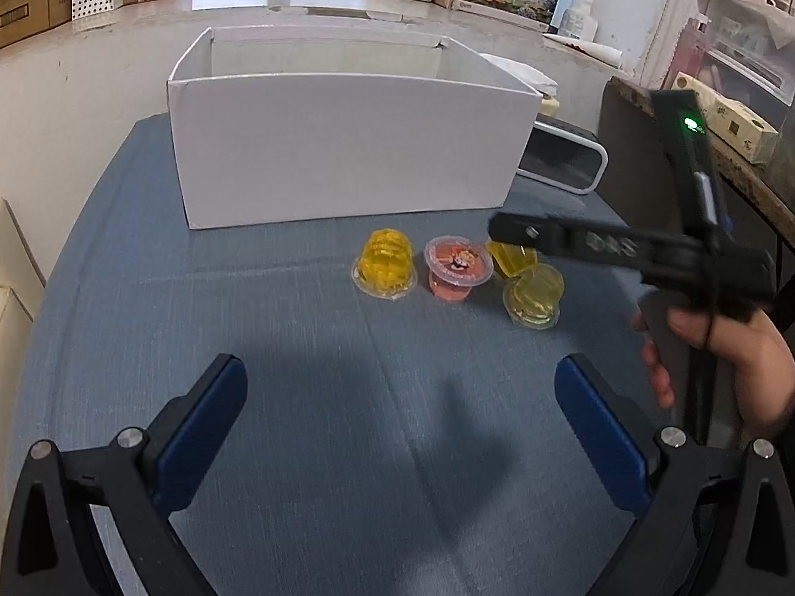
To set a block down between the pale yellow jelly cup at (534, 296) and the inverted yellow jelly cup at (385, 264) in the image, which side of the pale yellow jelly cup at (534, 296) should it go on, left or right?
left
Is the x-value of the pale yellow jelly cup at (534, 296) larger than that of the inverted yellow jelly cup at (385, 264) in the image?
yes
